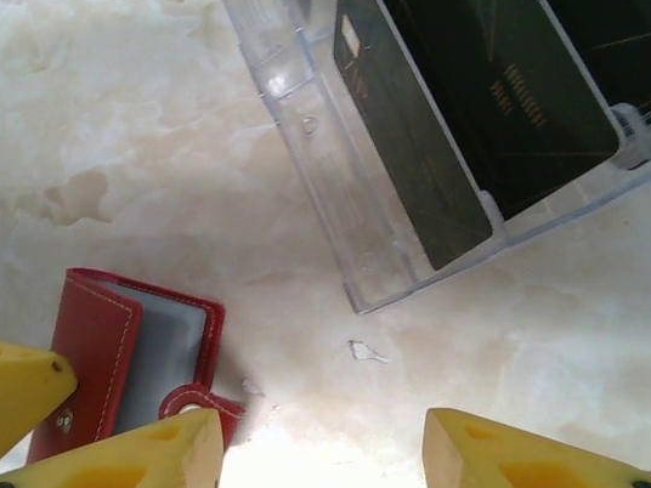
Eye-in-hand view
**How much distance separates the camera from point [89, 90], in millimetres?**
about 239 millimetres

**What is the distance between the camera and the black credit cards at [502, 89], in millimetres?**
about 103 millimetres

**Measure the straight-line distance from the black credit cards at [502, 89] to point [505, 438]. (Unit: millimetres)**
about 71 millimetres

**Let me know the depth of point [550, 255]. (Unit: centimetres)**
about 17.0 centimetres

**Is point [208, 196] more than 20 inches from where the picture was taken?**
no

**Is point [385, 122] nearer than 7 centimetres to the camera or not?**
no

